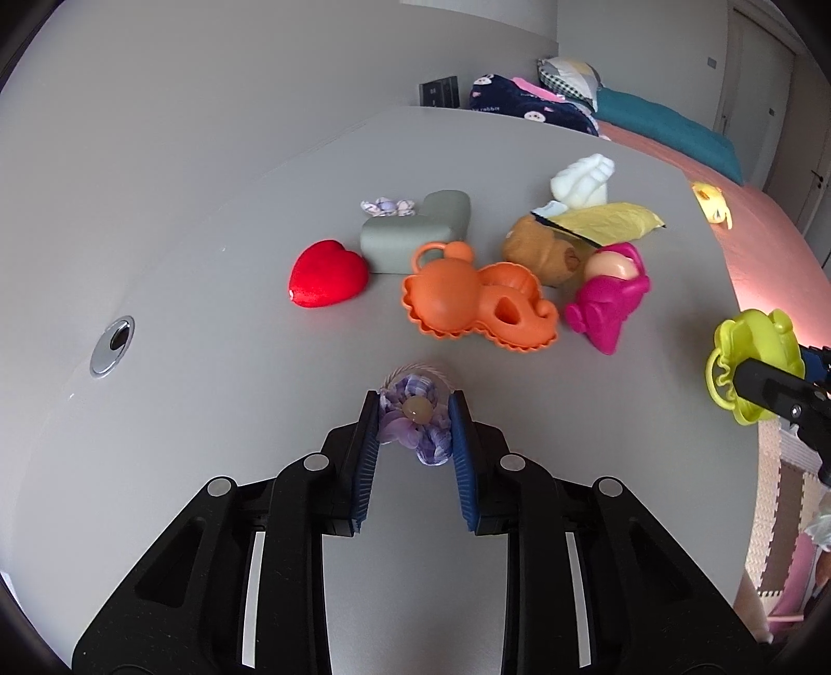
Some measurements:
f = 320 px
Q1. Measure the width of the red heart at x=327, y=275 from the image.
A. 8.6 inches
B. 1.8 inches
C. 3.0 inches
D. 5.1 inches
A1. B. 1.8 inches

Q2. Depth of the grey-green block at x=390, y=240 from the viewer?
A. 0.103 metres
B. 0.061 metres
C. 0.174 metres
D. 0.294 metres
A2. C. 0.174 metres

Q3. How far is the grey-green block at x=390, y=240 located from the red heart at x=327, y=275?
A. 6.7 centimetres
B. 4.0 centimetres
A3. B. 4.0 centimetres

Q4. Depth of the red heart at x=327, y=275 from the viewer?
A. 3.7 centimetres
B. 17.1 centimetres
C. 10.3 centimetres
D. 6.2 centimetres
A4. B. 17.1 centimetres

